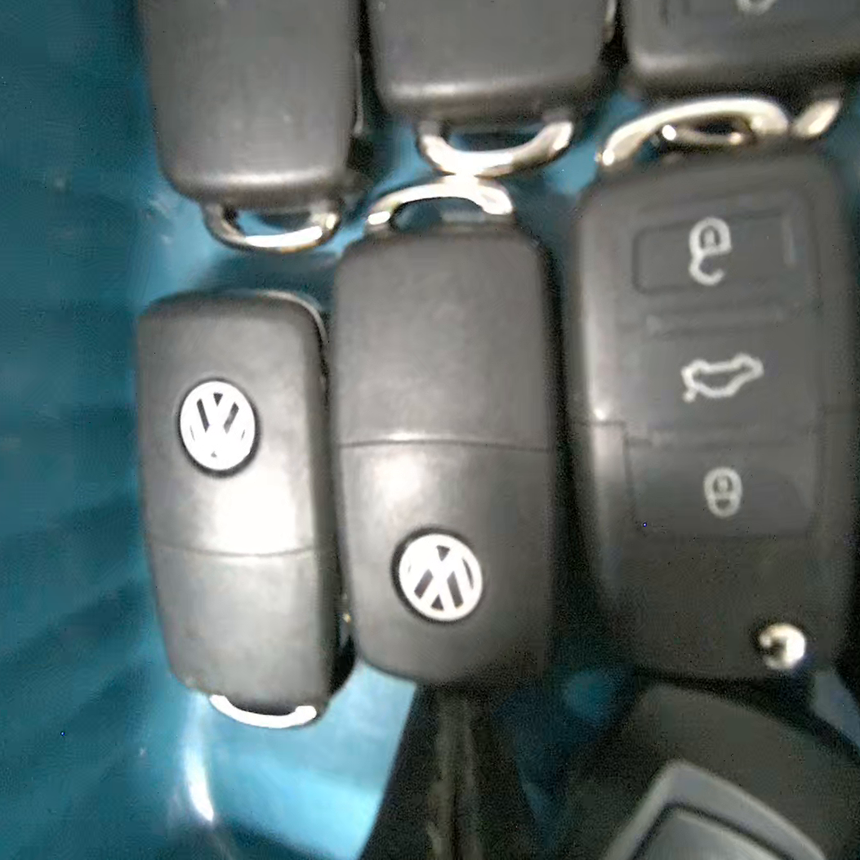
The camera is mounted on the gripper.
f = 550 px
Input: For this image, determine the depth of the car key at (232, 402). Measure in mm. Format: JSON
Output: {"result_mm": 79}
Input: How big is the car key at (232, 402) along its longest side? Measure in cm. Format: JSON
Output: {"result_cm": 6.3}
